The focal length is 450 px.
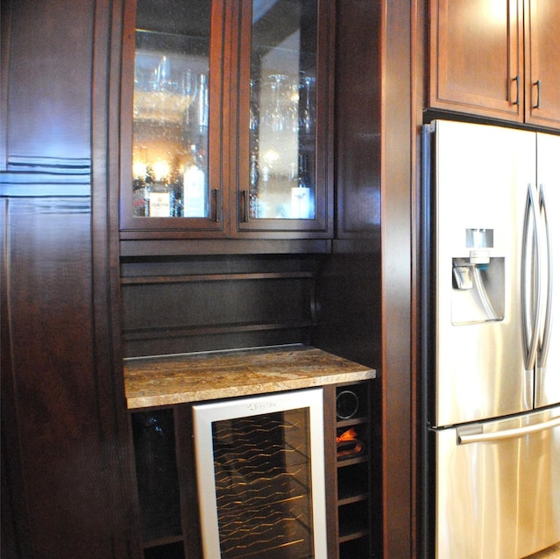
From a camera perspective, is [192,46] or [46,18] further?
[192,46]

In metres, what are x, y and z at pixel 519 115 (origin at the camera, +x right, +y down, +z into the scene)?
(0.97, -0.67, 1.83)

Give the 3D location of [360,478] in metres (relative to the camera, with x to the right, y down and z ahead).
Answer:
(0.31, 0.77, 1.74)

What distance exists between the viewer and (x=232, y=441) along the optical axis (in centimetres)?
152

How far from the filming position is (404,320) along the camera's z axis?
1625 millimetres

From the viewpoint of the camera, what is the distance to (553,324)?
5.94ft

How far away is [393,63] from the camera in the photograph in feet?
5.22

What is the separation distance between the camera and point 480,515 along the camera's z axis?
5.63 ft

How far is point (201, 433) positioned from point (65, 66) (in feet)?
3.91

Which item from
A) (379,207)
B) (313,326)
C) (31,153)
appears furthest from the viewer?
(313,326)

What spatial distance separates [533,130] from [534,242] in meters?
0.54

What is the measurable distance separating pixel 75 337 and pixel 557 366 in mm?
1837

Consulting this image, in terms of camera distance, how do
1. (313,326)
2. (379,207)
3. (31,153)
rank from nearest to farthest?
(31,153) → (379,207) → (313,326)

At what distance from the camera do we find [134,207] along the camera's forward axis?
1596 mm

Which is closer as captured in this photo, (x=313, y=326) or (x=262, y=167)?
(x=262, y=167)

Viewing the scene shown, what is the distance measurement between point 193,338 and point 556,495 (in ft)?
5.50

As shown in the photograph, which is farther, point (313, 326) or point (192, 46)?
point (313, 326)

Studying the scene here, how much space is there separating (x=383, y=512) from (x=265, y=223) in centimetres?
115

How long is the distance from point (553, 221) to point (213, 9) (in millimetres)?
1552

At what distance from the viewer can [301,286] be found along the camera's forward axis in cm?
215

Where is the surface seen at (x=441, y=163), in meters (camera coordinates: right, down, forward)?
(0.57, -0.41, 1.59)

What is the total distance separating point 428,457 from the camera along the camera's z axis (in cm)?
167

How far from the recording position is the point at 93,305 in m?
1.39
